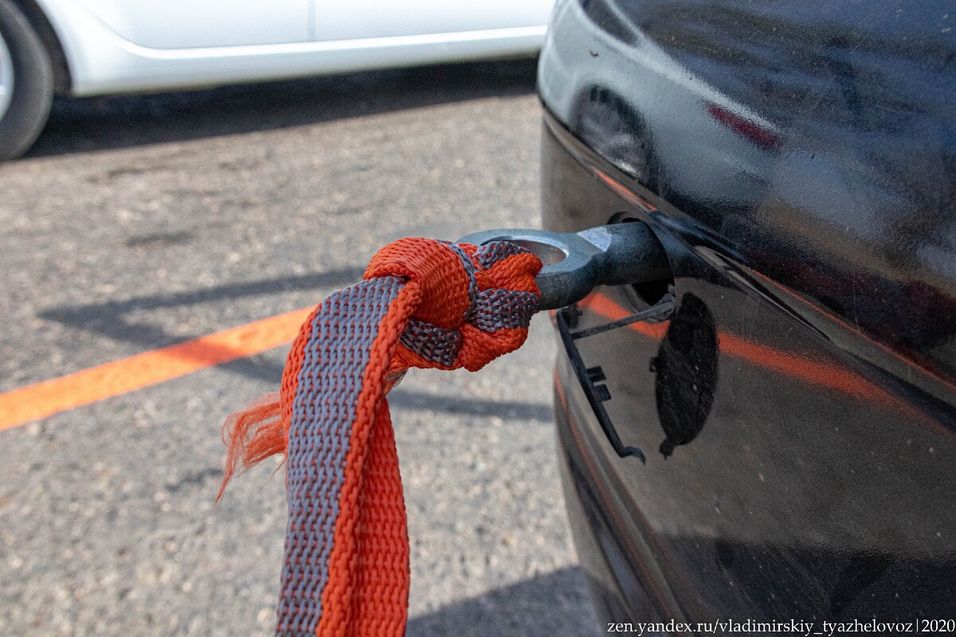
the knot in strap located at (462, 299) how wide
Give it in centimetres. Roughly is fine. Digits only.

9

